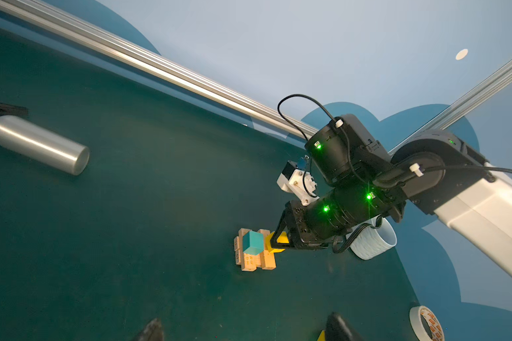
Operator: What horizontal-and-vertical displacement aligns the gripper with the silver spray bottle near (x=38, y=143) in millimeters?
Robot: left by 286 mm and up by 12 mm
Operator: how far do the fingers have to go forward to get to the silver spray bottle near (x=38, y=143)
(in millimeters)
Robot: about 253 mm
